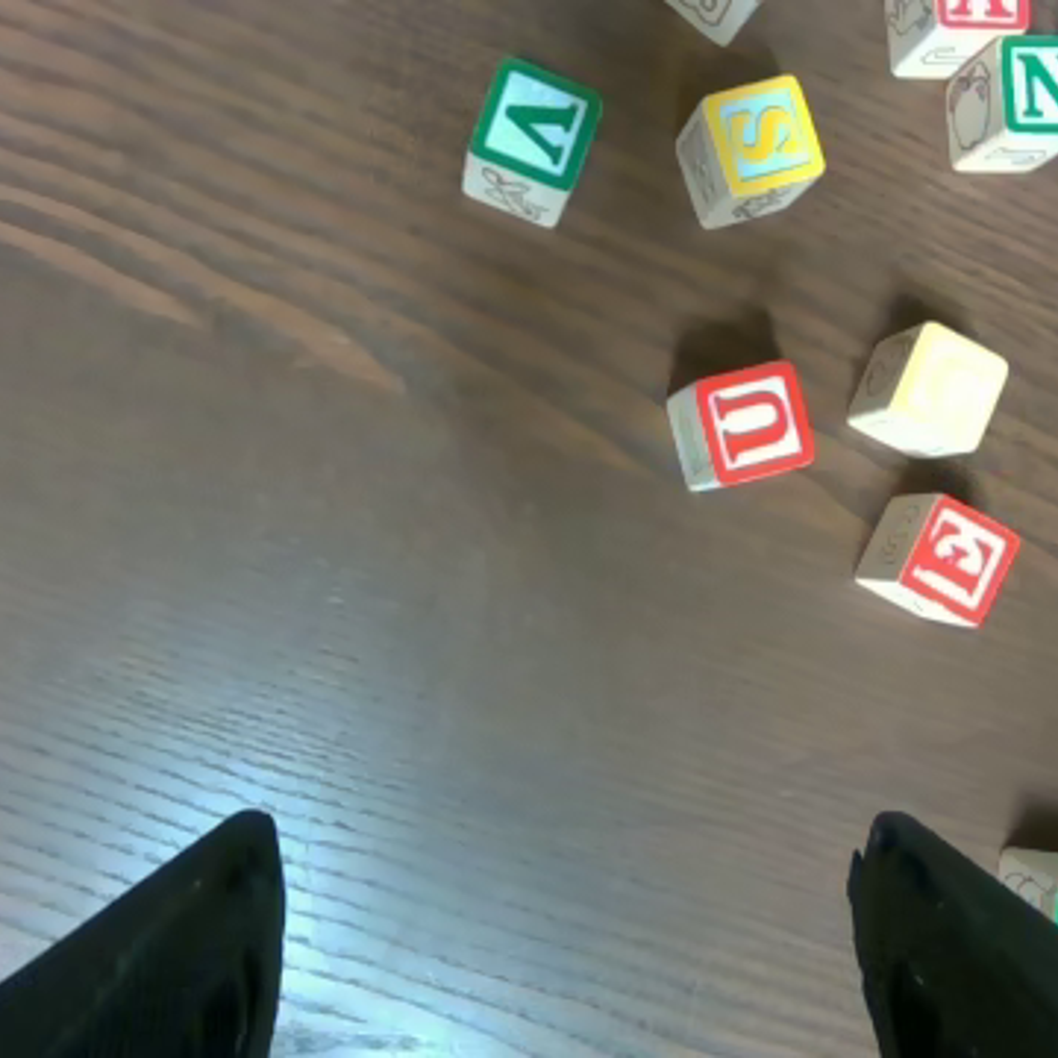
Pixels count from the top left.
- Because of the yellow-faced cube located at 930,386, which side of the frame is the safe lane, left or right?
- Left.
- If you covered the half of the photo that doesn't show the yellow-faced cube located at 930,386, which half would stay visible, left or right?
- Right.
